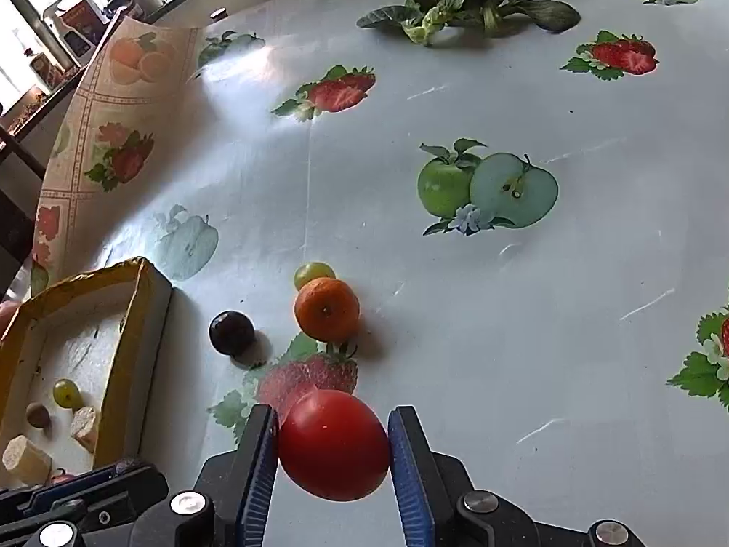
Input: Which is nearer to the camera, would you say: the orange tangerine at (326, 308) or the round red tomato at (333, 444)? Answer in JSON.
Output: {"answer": "round red tomato"}
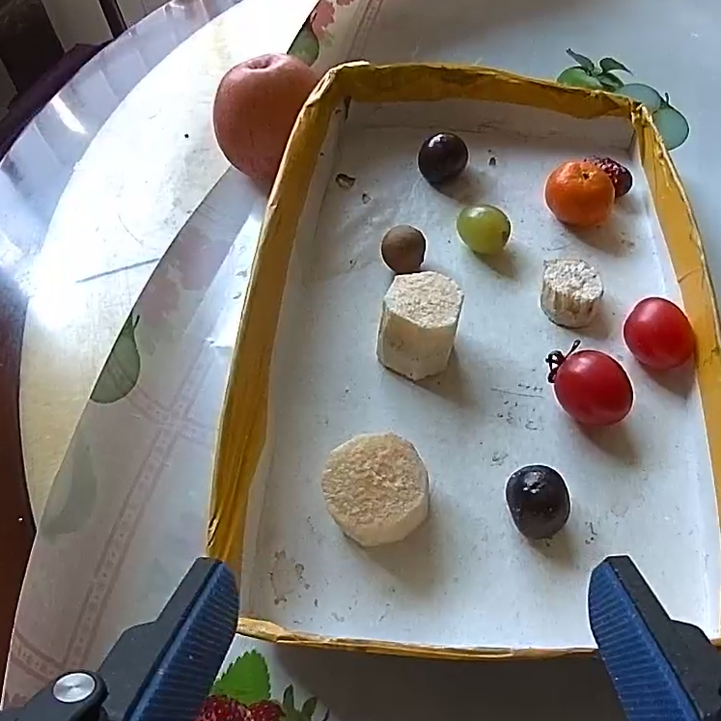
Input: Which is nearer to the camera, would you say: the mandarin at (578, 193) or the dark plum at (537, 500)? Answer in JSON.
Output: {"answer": "dark plum"}
